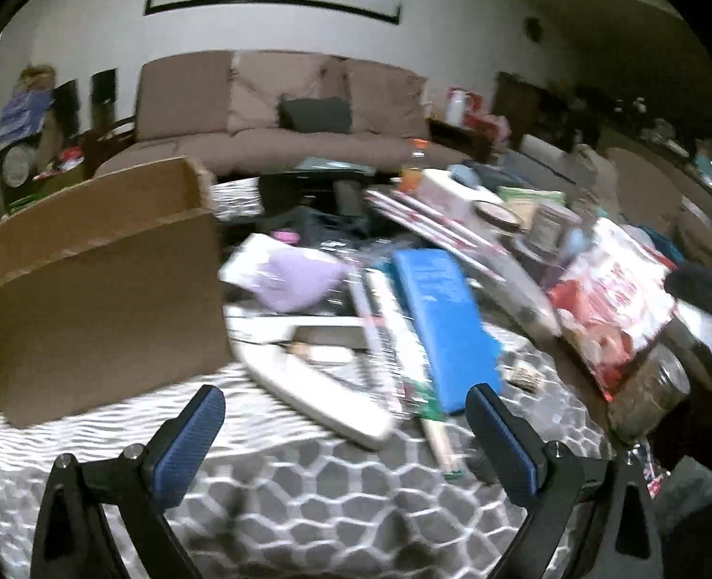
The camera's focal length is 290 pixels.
**How much distance separates the camera from the point at (364, 55)? Reply in plain English.**
Looks like 1.508m.

**So which is further, the point at (238, 354) or the point at (524, 133)? Reply in plain English.**
The point at (524, 133) is further.

**Measured from the camera, is the point at (496, 241) farther than the point at (474, 531)? Reply YES or NO.**
YES

**Please determine how far apart the point at (392, 114) and the point at (524, 133) are. Reply in plain English.**
That's roughly 1.309m.

**the camera and the point at (392, 114) less than 0.8m apart? Reply YES or NO.**
NO

**Find the depth of the point at (484, 207). Reply in plain English.**
I'd say 0.455m.

**Length of the straight line joining the point at (496, 241) and the point at (364, 55)? Reply in plain English.**
I'd say 1.899m.

